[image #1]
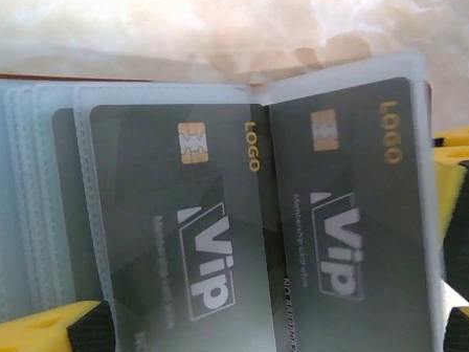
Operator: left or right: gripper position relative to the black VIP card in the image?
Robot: left
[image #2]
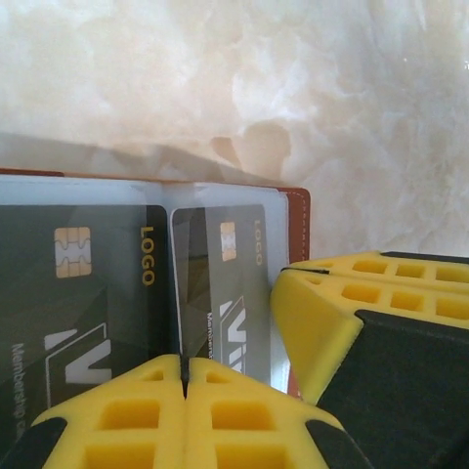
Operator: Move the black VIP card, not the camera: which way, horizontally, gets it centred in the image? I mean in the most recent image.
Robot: right
